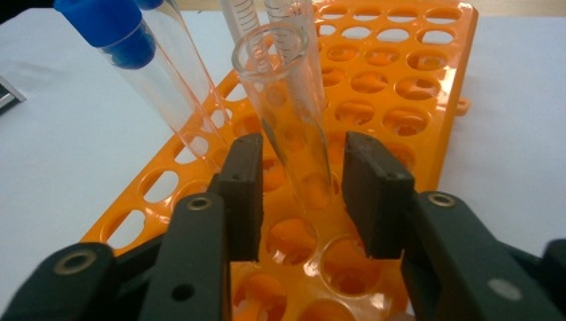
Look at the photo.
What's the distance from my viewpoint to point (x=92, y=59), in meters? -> 0.341 meters
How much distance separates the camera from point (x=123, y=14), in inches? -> 2.7 inches
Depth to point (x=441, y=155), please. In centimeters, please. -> 11.4 centimeters
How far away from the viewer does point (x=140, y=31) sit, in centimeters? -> 7.6 centimeters
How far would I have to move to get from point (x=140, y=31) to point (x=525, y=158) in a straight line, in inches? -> 7.5 inches
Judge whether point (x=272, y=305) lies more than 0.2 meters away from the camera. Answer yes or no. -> no
